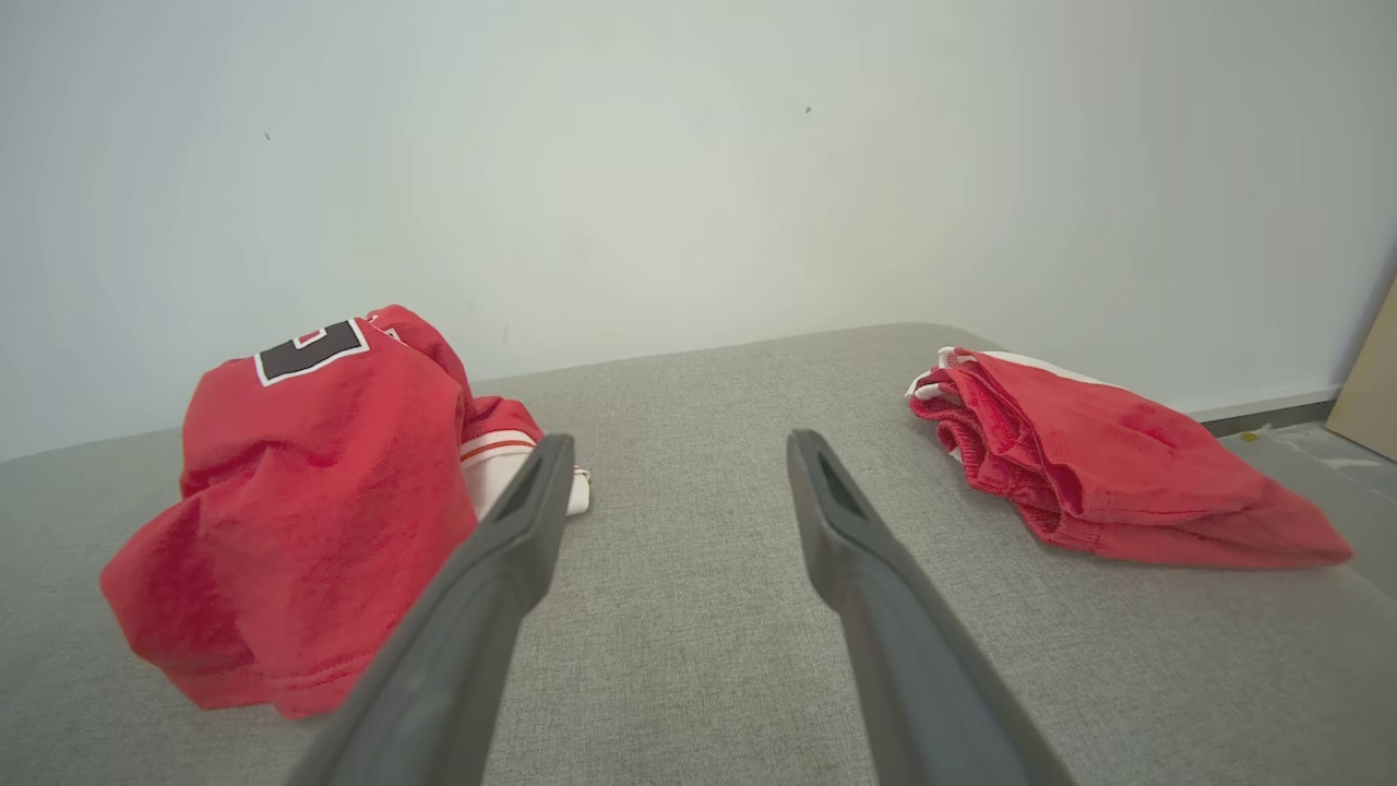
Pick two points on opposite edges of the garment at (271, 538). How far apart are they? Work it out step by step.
True size ~ 18.3 cm
Edges: (167, 673), (434, 329)
Apparent size = sqrt((434 - 167)**2 + (673 - 329)**2) = 435 px
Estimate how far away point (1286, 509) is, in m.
0.227
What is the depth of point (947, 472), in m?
0.306
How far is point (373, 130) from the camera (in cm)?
55.1
